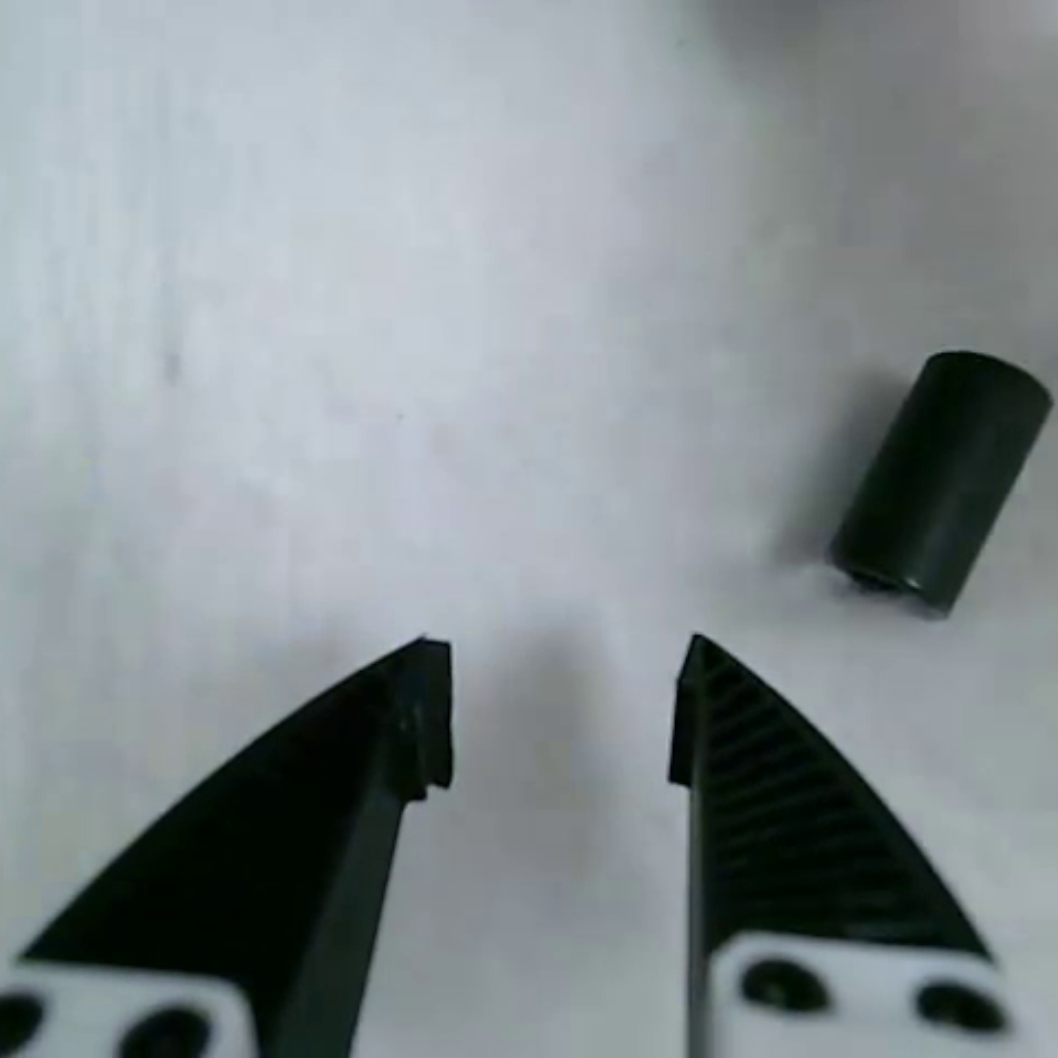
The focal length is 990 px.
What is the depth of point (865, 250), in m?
0.160
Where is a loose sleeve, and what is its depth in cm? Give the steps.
Position in the image: (940, 512)
Opposite edges: (884, 589), (998, 360)
Span in pixels = sqrt((998 - 884)**2 + (589 - 360)**2) = 256 px
Actual span ~ 3.5 cm
Depth = focal length * actual span / span in pixels = 990 * 3.5 / 256 = 13.5 cm
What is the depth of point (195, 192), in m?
0.195
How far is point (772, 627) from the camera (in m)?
0.148
